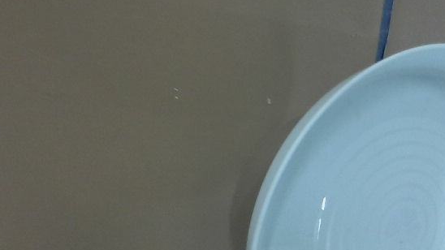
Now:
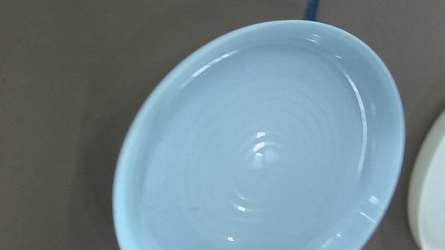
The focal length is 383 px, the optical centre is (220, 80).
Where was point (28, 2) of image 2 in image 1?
[199, 126]
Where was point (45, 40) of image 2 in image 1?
[207, 148]
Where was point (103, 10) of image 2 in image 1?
[241, 125]
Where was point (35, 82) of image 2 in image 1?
[201, 175]
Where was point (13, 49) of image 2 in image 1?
[189, 156]
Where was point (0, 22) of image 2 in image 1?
[183, 140]
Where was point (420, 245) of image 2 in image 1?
out of view
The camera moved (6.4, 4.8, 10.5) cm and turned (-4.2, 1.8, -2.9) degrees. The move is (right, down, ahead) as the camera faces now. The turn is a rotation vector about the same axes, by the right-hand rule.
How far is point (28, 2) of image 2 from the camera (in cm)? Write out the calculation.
In image 1: (199, 126)
Lens distortion: small
Corrected for the turn = (199, 126) rotated by (4.2, -1.8, 2.9) degrees = (185, 96)
Shift in x = 185 − 28 = 157 px
Pixels from centre = 185 − 220 = -35 px
Depth = (focal length × move right − pixels from centre × move ahead) ÷ shift = (383 × 6.4 − (-35) × 10.5) ÷ 157 = (2451.2 − (-367.5)) ÷ 157 = 2818.7 ÷ 157 = 18.0 cm
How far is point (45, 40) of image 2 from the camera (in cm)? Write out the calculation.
In image 1: (207, 148)
Lens distortion: small
Corrected for the turn = (207, 148) rotated by (4.2, -1.8, 2.9) degrees = (192, 118)
Shift in x = 192 − 45 = 147 px
Pixels from centre = 192 − 220 = -28 px
Depth = (focal length × move right − pixels from centre × move ahead) ÷ shift = (383 × 6.4 − (-28) × 10.5) ÷ 147 = (2451.2 − (-294)) ÷ 147 = 2745.2 ÷ 147 = 18.7 cm
